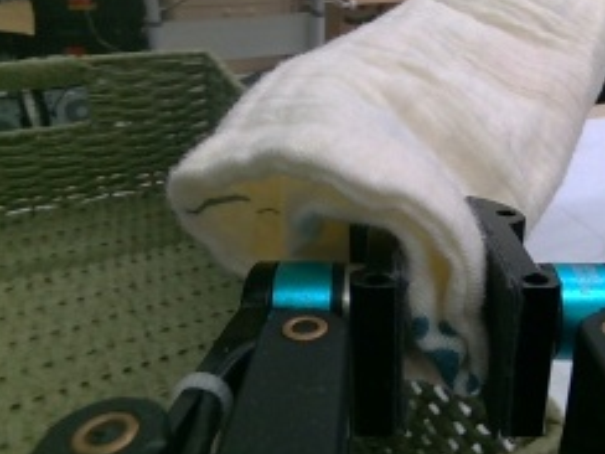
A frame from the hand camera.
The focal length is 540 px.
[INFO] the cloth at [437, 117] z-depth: 153 mm
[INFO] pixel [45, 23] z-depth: 2440 mm
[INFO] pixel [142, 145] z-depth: 441 mm
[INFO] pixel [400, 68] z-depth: 164 mm
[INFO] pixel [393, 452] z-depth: 244 mm
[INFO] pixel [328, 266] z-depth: 86 mm
